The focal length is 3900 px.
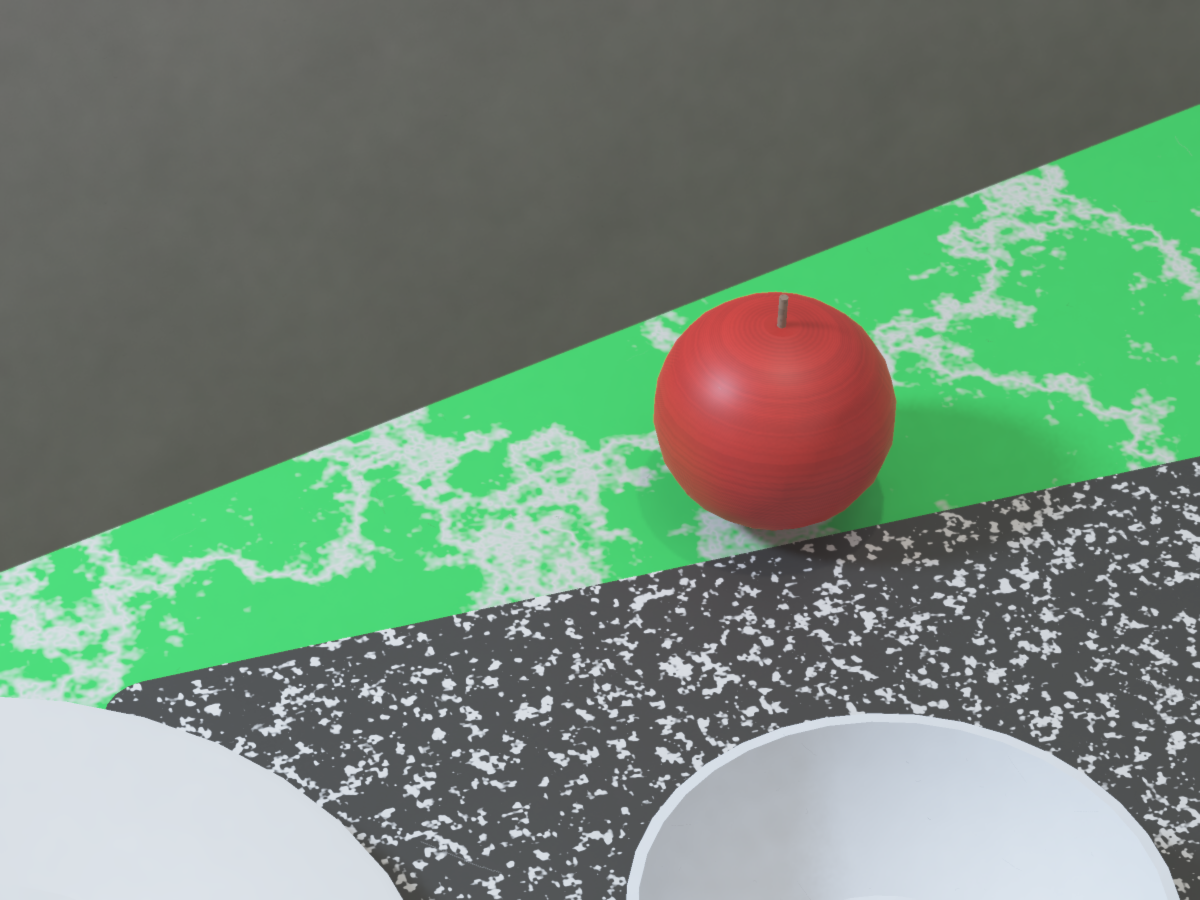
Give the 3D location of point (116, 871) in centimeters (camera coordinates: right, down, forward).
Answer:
(-12.4, 10.8, 100.1)

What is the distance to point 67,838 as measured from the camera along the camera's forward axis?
100.7cm

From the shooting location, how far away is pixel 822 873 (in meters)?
1.005

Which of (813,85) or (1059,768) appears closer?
(1059,768)

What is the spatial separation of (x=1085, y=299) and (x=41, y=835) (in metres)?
0.380

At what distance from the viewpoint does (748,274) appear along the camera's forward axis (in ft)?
5.763

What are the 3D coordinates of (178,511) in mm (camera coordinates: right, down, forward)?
(-121, 18, 1116)

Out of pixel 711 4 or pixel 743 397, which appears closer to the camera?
pixel 743 397

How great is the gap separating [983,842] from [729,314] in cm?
17.6

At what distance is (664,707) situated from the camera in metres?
1.061

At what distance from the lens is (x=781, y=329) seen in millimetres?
1084

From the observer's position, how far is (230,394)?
1616 mm

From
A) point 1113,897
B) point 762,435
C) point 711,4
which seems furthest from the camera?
point 711,4

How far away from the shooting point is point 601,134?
164.8 centimetres

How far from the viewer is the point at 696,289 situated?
1.742 meters

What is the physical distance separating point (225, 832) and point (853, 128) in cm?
80.1

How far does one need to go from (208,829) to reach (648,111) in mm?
706

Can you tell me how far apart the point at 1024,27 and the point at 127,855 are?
0.873 metres

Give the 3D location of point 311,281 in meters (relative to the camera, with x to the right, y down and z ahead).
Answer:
(-0.119, -0.069, 1.603)

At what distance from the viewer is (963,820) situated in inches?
39.62

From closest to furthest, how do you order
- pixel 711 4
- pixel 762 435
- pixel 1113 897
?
pixel 1113 897
pixel 762 435
pixel 711 4

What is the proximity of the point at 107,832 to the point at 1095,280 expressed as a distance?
37.6 cm

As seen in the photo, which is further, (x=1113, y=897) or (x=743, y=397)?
(x=743, y=397)
